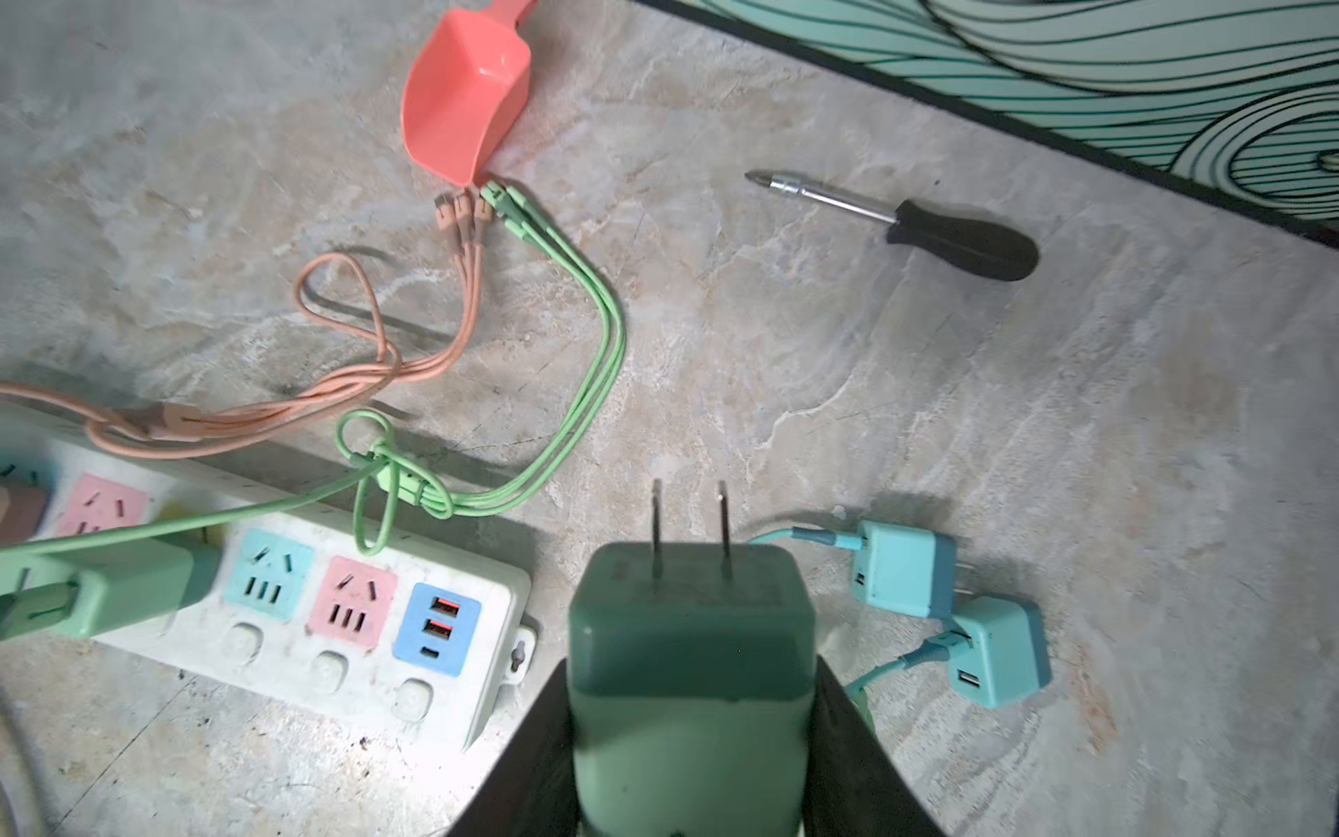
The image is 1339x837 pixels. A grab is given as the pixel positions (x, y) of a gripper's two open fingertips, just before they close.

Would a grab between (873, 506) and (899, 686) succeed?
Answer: Yes

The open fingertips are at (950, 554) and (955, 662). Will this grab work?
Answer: No

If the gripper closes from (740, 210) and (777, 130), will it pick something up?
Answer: No

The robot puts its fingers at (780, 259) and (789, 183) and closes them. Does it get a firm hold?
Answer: No

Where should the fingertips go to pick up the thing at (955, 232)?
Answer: [[907, 272], [918, 192]]

